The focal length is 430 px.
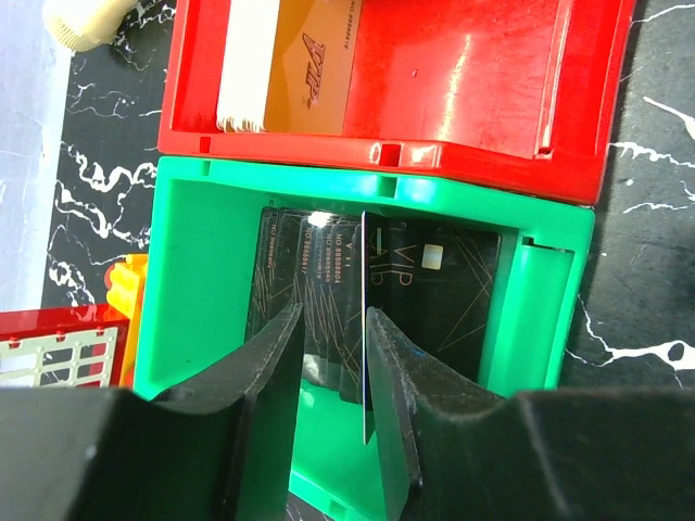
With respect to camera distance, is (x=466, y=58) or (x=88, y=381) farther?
(x=88, y=381)

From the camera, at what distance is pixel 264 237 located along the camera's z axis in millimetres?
244

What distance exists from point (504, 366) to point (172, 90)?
0.602ft

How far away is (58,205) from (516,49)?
0.427 meters

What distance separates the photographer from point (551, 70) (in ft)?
0.460

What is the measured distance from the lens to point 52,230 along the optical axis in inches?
16.65

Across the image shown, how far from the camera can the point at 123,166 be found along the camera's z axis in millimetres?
355

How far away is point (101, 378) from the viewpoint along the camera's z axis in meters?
0.295

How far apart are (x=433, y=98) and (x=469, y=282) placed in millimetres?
92

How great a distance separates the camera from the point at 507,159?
13.5 cm

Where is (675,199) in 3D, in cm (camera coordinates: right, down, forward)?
(12.7, -2.4, 15.8)

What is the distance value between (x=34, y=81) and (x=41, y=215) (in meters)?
0.129

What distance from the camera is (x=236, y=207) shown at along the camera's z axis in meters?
0.233

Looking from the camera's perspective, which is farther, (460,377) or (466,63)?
(466,63)

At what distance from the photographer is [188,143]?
187 millimetres

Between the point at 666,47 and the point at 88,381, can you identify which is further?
the point at 88,381

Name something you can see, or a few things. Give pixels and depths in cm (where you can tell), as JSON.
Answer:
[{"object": "green bin", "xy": [200, 292], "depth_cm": 22.3}, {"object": "thin card", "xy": [365, 326]}]

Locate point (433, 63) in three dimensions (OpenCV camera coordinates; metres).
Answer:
(0.046, -0.098, 0.207)
